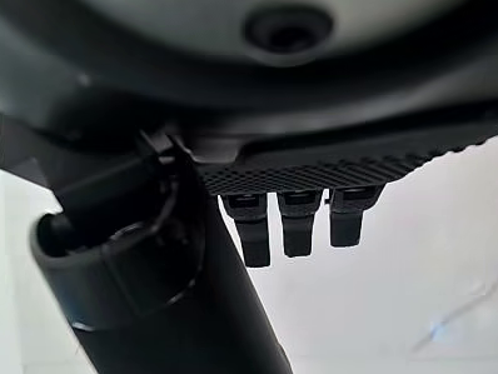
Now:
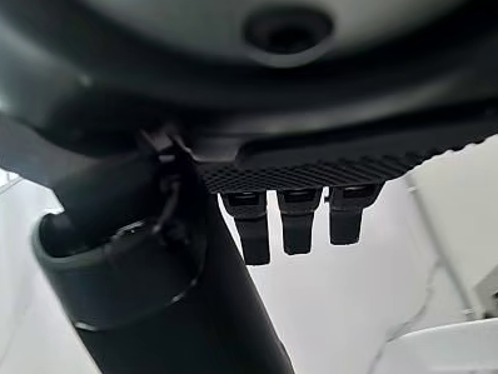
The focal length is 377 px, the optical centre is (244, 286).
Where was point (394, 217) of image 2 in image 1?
out of view
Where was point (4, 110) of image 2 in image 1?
on the gripper
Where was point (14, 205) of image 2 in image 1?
hidden
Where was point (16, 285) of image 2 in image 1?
hidden
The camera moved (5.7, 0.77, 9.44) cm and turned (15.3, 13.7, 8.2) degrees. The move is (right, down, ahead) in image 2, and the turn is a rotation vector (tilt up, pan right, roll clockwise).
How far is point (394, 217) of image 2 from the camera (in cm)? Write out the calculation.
In image 1: out of view, so can't triangulate
Depth ~ 60.2 cm
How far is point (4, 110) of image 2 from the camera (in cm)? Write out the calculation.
In image 1: it moves with the camera, so can't triangulate
Depth ~ 5.1 cm
